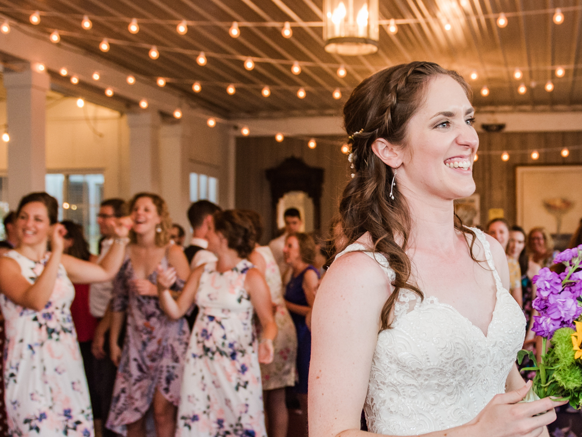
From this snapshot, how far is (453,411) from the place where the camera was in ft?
4.86

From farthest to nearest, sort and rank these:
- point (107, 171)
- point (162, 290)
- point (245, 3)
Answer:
point (107, 171) > point (245, 3) > point (162, 290)

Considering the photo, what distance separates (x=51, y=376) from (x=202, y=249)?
1284 millimetres

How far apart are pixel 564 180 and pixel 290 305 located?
298 inches

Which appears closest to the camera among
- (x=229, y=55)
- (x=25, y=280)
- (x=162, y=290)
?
(x=25, y=280)

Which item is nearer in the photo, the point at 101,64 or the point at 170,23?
the point at 170,23

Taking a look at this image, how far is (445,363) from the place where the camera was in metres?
1.45

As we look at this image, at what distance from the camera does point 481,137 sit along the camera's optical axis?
40.2 ft

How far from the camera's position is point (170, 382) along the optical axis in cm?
497

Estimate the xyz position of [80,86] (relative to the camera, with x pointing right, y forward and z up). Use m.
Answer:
(-2.18, 9.86, 1.36)

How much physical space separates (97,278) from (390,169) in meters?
3.06

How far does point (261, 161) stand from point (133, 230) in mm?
8518

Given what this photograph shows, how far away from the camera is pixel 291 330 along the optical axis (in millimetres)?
5678

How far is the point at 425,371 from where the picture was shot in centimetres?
145

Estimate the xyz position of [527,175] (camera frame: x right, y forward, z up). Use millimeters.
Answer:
(3451, 12737, 636)

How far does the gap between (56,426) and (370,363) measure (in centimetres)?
305

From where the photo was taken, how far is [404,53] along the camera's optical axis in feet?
31.0

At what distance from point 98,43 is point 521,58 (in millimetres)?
4374

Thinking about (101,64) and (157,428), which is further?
(101,64)

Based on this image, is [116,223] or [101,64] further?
[101,64]

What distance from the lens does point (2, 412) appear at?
6.63 m

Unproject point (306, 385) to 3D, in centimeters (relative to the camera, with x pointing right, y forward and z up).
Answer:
(10, 587, -111)

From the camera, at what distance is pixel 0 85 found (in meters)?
11.5
